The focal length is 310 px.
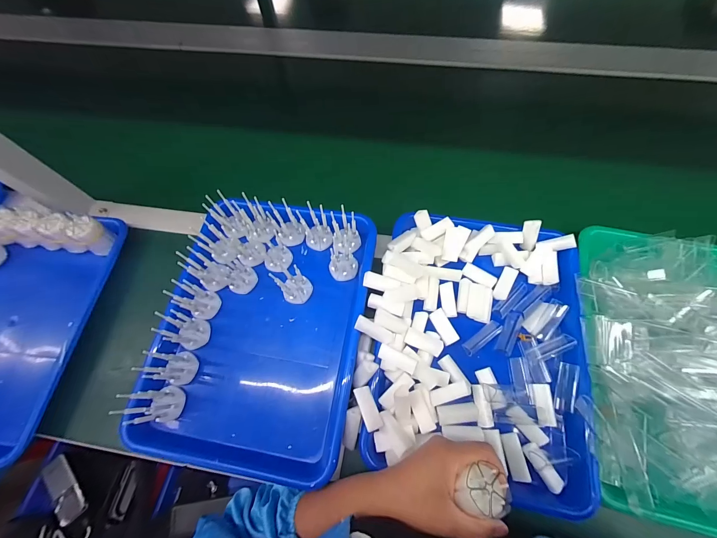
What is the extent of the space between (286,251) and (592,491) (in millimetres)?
438

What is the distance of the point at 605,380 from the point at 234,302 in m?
0.46

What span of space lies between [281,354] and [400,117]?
845 mm

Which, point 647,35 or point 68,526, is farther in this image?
point 647,35

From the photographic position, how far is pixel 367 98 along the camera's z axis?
92.7cm

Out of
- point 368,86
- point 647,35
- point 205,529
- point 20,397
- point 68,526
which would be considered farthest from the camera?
point 647,35

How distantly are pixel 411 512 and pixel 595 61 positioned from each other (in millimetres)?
1050

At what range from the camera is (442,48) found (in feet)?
2.74

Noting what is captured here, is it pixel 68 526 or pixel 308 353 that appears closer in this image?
pixel 308 353

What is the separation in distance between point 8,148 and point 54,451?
60.1cm

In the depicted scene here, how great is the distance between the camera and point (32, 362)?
1.336ft

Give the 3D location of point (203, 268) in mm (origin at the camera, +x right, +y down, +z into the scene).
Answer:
(-211, -1, 415)

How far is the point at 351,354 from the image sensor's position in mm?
360

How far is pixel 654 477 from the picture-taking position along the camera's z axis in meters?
0.33

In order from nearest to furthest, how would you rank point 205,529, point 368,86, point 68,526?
point 205,529 → point 68,526 → point 368,86

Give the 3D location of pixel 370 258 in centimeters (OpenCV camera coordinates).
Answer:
(1.7, -1.4, 41.2)

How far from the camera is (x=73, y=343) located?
39.7 cm

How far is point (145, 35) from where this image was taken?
0.66 m

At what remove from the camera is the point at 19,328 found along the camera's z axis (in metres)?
0.43

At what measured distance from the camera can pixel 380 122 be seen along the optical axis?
3.166 ft

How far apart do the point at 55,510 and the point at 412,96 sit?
1.25m

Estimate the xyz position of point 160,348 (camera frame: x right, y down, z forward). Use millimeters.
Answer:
(-243, 98, 374)

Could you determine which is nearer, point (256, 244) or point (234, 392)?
point (234, 392)
